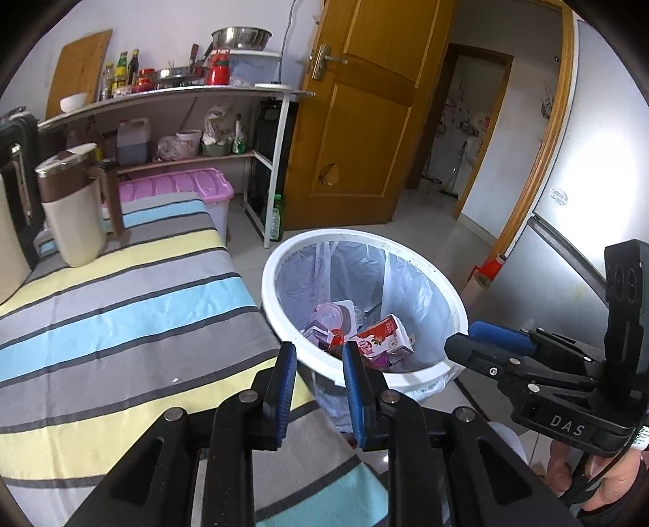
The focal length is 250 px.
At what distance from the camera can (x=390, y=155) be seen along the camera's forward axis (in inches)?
50.53

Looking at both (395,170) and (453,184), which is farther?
(453,184)

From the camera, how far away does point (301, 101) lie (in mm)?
875

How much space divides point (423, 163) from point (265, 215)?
235.4 centimetres

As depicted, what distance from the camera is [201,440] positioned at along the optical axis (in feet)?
0.201

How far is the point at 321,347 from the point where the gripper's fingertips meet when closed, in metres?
0.163

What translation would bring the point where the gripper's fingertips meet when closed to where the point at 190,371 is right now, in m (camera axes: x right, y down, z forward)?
(-0.098, 0.032, 0.030)

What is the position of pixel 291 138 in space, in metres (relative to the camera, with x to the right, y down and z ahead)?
(-0.145, -0.699, 1.046)

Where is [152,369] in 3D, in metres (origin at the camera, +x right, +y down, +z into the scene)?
(-0.129, 0.065, 0.151)

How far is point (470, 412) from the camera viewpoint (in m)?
0.063

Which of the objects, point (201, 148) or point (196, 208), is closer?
point (196, 208)

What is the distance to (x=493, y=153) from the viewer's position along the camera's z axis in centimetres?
167.5

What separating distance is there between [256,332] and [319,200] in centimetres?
117.3

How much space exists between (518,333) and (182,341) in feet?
0.865

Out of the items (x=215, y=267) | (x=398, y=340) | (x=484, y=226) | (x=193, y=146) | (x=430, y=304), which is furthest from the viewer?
(x=484, y=226)

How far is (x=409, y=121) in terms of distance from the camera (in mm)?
1159

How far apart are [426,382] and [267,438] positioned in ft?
0.551

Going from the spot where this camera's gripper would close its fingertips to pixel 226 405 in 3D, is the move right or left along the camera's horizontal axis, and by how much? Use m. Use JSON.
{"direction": "left", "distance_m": 0.031}

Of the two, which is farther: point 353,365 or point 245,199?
point 245,199

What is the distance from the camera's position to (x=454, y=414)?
0.064 m

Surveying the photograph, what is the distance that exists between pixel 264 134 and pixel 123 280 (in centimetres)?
108.8

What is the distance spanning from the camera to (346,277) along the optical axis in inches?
15.58

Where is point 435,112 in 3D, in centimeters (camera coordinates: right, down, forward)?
(130.9, -197.0, 215.1)

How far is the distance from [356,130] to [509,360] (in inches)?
50.17

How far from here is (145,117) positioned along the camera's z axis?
0.742 m

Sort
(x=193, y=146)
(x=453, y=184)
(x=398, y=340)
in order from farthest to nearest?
(x=453, y=184), (x=193, y=146), (x=398, y=340)

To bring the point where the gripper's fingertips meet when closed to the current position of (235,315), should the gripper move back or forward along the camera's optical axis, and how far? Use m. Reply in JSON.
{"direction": "forward", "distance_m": 0.080}
